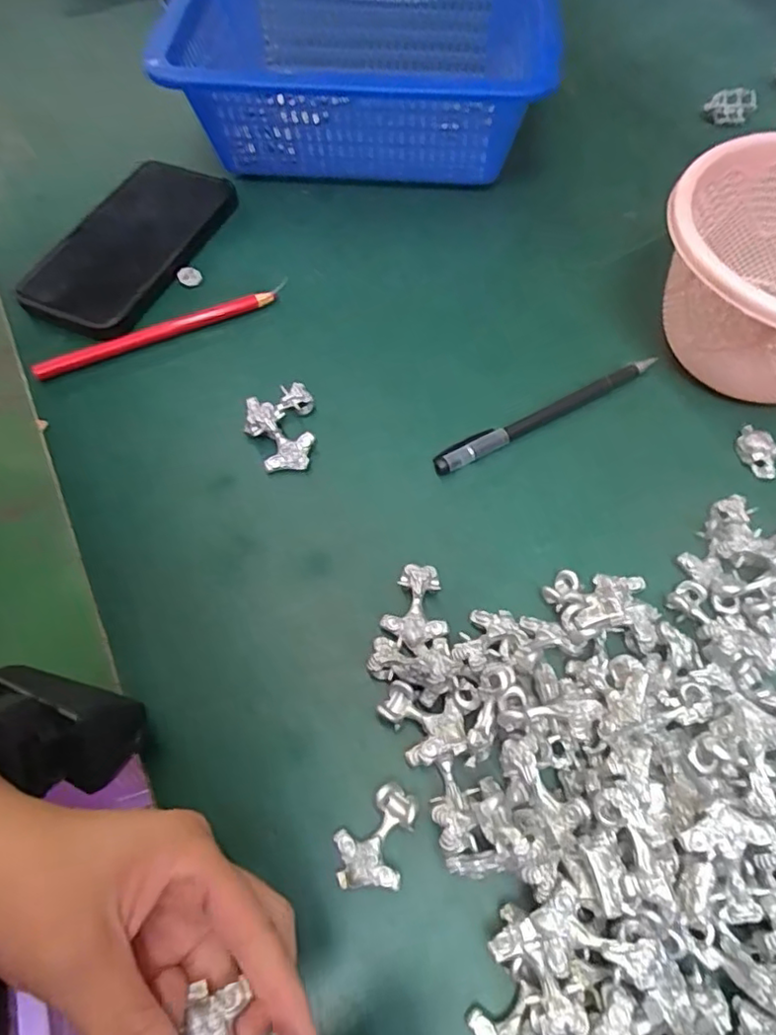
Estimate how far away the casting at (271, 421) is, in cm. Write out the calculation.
Edge pixels: (295, 382), (295, 472)
True span parallel to the image plane ~ 5.0 cm
Span in pixels = 472 - 382 = 90 px
Focal length ~ 600 px
Distance from the camera = focal length * true span / span in pixels = 600 * 5.0 / 90 = 33.3 cm
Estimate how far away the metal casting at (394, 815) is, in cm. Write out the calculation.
Edge pixels: (387, 783), (362, 888)
True span parallel to the image plane ~ 4.4 cm
Span in pixels = sqrt((387 - 362)**2 + (888 - 783)**2) = 108 px
Distance from the camera = focal length * true span / span in pixels = 600 * 4.4 / 108 = 24.4 cm
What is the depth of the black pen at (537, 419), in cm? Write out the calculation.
Edge pixels: (434, 468), (655, 358)
True span parallel to the image plane ~ 14.3 cm
Span in pixels = sqrt((655 - 434)**2 + (468 - 358)**2) = 247 px
Distance from the camera = focal length * true span / span in pixels = 600 * 14.3 / 247 = 34.7 cm
